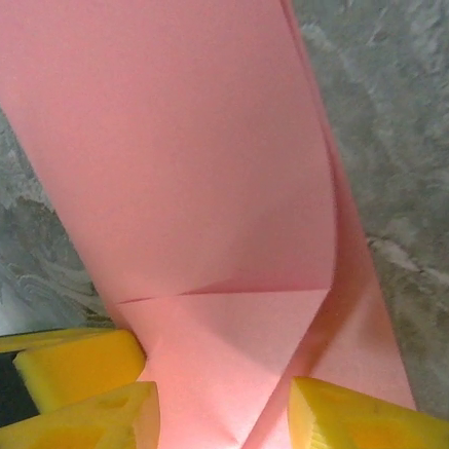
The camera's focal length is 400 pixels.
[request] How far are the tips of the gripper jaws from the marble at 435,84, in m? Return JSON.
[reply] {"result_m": 0.08}
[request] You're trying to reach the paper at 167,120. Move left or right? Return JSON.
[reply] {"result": "left"}
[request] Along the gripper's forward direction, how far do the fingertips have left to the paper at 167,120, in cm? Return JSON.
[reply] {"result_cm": 3}
